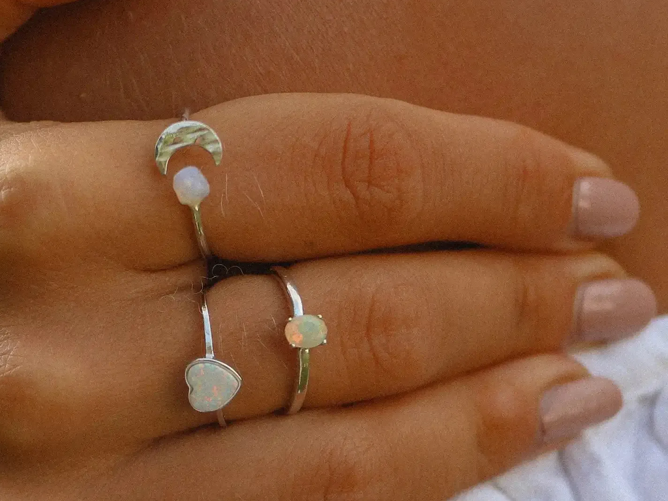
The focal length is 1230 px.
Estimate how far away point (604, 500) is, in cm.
18.4
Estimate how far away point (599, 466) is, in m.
0.187
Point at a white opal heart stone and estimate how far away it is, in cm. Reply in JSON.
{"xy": [211, 384], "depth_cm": 16.6}
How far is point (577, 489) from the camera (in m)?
0.188
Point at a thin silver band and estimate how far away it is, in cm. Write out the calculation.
Position in the image: (302, 352)
Edge pixels: (284, 269), (300, 409)
Apparent span = √((300 − 284)² + (409 − 269)²) = 141 px
Physical span ≈ 2.0 cm
Depth = focal length × physical span / apparent span = 1230 × 2.0 / 141 = 17.4 cm
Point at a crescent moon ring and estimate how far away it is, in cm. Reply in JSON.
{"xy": [185, 140], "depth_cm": 16.6}
